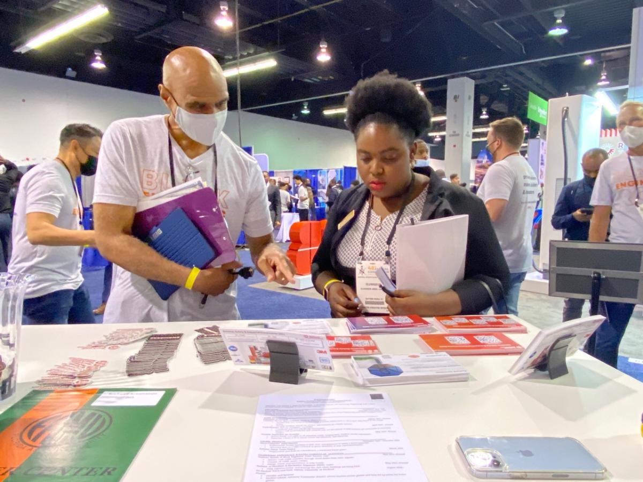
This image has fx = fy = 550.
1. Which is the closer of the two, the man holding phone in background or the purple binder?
the purple binder
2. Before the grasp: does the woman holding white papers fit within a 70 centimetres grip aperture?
yep
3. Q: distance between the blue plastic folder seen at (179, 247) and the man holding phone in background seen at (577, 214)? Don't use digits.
two hundred fifty centimetres
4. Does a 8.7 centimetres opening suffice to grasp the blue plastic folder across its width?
nope
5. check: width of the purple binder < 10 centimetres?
nope
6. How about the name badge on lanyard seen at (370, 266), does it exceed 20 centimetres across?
nope
